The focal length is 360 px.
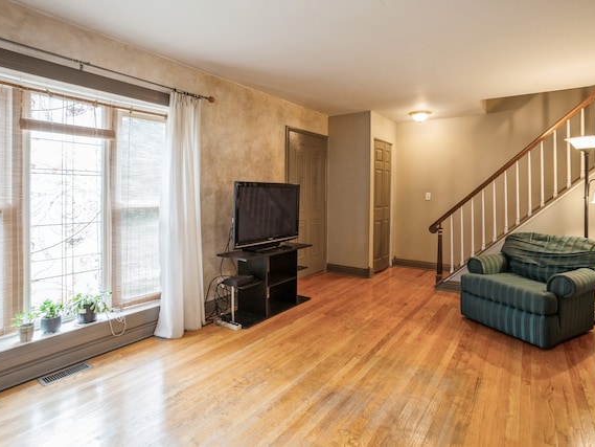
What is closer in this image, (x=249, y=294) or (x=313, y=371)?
(x=313, y=371)

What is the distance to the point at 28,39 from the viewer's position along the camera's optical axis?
2.46 m

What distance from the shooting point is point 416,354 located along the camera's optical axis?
9.60 feet

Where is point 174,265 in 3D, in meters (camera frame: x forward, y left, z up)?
(3.26, 1.11, -0.38)

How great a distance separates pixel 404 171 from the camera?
634 cm

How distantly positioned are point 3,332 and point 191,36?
2.55 m

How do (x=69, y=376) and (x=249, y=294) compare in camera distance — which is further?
(x=249, y=294)

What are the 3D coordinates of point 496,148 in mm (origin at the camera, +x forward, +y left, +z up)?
(5461, -3049, 1155)

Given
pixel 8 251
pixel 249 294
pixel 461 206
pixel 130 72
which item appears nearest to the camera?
pixel 8 251

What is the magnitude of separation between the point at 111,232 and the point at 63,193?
0.47 meters

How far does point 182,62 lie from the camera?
3.43m

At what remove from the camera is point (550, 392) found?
7.69 feet

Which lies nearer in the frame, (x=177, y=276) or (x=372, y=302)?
(x=177, y=276)

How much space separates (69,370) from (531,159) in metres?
5.96

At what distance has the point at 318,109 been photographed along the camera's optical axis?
5346 mm

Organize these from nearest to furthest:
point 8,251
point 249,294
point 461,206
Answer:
point 8,251, point 249,294, point 461,206

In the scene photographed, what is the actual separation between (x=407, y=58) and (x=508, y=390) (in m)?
2.82

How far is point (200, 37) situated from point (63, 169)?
4.81 ft

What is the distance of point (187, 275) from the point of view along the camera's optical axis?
338cm

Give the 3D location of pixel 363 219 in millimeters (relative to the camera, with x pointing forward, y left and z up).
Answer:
(5536, -1020, 65)

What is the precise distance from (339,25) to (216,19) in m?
0.89

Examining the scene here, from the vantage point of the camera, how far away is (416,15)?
250cm

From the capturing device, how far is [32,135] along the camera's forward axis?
2.56 metres
